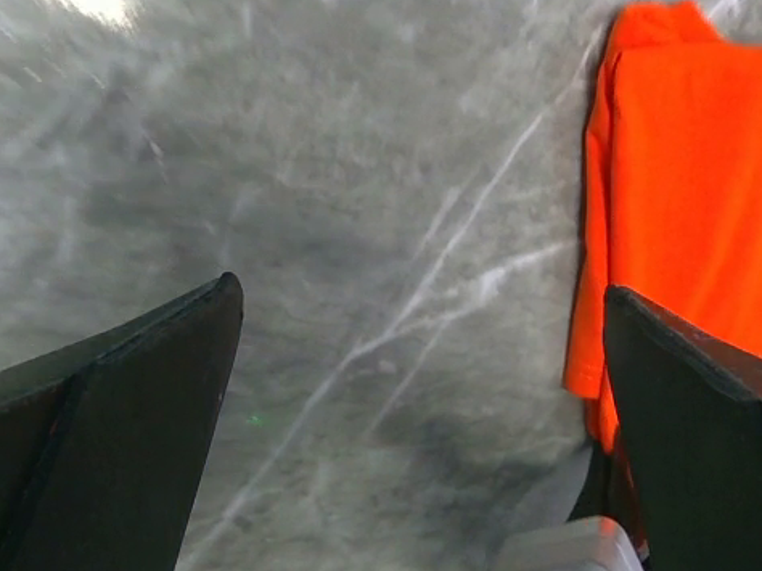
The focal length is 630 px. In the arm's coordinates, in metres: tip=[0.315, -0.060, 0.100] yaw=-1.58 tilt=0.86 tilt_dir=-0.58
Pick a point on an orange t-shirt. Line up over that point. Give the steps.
Orange t-shirt: at (738, 160)
Spot straight below the gripper: (296, 230)
Error right in the image ≈ 0.208 m
Error up in the image ≈ 0.021 m
Image right, in the arm's axes = (cos(yaw), sin(yaw)) = (cos(-1.58), sin(-1.58)) = (-0.009, -1.000)
Image up, in the arm's axes = (-sin(yaw), cos(yaw)) = (1.000, -0.009)
Move = error right · image right + error up · image up = 0.208 · (-0.009, -1.000) + 0.021 · (1.000, -0.009) = (0.019, -0.208) m
New position = tip + move = (0.315, -0.060) + (0.019, -0.208) = (0.334, -0.268) m
Length of the move = √(0.019² + (-0.208)²) = 0.209 m
Lined up before the move (within 0.02 m)? 0.209 ≥ 0.02, so no
